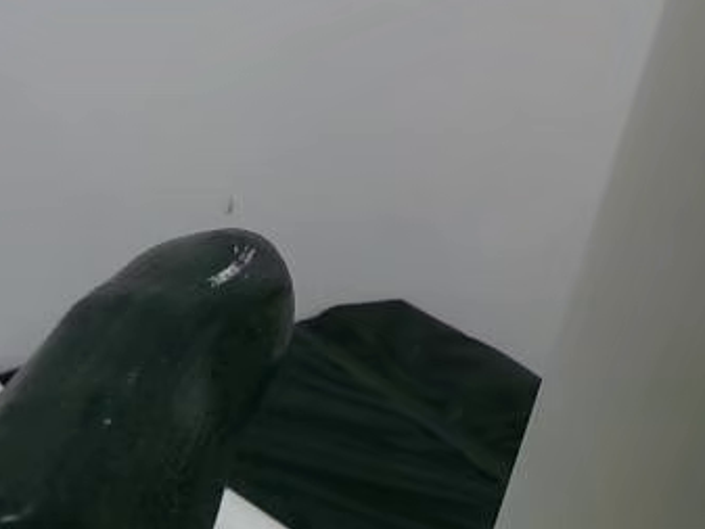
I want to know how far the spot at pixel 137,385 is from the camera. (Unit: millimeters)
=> The depth is 67 mm.
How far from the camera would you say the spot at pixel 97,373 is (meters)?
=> Close to 0.067 m.
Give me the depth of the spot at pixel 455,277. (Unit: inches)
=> 32.5 in, roughly.
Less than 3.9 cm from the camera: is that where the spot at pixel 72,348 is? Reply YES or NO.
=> NO.
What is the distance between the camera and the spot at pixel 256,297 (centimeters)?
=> 8.3 cm or so.
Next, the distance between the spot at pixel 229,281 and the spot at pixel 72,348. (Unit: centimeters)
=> ~1.6 cm
